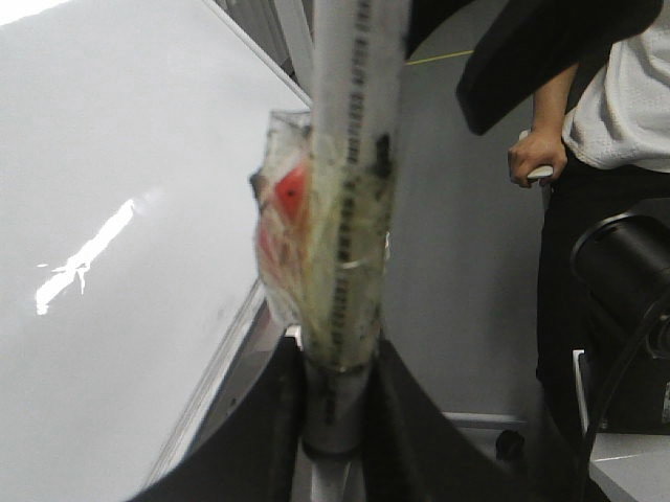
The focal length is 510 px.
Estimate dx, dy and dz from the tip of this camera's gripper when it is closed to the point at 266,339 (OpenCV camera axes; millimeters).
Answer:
(-83, 99, 506)

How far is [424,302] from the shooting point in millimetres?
1687

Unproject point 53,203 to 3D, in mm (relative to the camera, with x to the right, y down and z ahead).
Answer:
(-229, -22, 423)

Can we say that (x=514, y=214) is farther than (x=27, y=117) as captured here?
Yes

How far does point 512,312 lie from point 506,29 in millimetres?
1522

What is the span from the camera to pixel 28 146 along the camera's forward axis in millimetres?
429

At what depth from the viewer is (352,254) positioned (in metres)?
0.081

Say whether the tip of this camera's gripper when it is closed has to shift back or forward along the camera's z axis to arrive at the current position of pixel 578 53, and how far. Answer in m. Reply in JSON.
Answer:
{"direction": "forward", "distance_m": 0.047}

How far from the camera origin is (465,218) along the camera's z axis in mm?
2016

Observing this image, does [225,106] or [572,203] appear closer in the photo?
[225,106]

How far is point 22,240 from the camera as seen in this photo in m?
0.391

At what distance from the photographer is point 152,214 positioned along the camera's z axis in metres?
0.486

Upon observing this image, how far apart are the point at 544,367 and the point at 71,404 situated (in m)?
0.707

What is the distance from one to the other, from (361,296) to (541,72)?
0.371 ft

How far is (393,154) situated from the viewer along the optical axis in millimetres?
76

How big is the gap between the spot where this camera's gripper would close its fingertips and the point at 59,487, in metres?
0.306

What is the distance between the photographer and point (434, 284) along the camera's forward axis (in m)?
1.744

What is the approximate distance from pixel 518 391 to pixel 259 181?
4.584 ft

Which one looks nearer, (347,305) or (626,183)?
(347,305)

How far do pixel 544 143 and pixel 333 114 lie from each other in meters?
0.986

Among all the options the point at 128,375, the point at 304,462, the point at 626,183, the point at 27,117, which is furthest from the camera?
the point at 626,183

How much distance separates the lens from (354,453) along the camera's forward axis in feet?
0.329

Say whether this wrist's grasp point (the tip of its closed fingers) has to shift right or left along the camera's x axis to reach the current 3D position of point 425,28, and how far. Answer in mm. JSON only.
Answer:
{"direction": "right", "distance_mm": 34}

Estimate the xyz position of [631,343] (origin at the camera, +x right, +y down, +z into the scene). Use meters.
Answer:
(0.209, 0.080, 0.368)

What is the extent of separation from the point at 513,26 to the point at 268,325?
51.4 centimetres

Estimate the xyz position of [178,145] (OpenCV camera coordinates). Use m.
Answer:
(-0.168, -0.090, 0.553)

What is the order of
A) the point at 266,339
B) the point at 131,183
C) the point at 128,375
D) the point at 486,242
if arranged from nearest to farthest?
the point at 128,375 → the point at 131,183 → the point at 266,339 → the point at 486,242
